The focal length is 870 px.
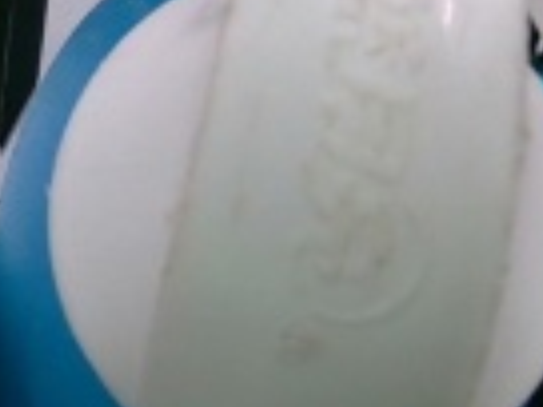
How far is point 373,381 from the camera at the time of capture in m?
0.066

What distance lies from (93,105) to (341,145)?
0.073 feet

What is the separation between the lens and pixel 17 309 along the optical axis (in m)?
0.081

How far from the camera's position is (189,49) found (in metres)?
0.069

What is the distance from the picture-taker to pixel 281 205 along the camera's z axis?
0.062 meters

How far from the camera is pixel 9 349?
8.2cm

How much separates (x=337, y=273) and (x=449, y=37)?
0.059ft

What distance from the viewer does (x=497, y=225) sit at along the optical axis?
0.212 feet

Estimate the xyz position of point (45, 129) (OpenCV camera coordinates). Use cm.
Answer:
(-2.2, -0.7, 8.2)

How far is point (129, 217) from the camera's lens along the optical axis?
68mm

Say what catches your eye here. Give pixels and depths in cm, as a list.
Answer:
- white cap (329, 189): 6.2 cm

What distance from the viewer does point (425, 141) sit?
0.204ft

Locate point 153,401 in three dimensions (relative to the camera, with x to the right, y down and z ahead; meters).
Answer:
(-0.009, 0.015, 0.066)
